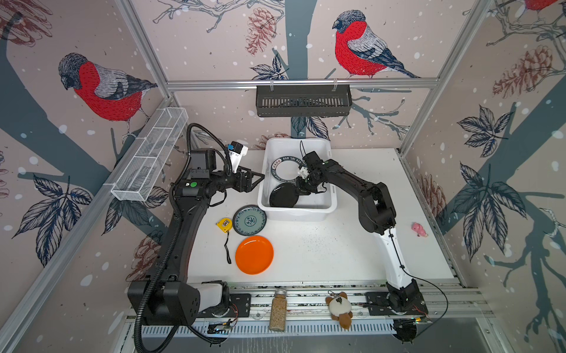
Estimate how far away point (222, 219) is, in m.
0.952
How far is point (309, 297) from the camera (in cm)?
77.4
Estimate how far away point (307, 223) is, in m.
0.948
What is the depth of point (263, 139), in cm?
122.2
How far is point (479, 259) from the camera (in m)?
0.765
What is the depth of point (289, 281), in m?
0.812
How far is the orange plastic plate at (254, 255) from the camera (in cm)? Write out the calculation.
True size ~ 15.8 cm
Opposite edges: (234, 255), (274, 255)
Apparent size = 274 - 234 = 40 px
Focal length ~ 210 px
Depth = focal length * true size / apparent size = 210 * 15.8 / 40 = 83.0 cm
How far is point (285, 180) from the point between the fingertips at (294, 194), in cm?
10.2
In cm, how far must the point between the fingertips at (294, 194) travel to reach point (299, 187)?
11.3
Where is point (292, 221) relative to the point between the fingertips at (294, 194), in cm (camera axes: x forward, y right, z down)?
-5.5, -1.2, 11.3
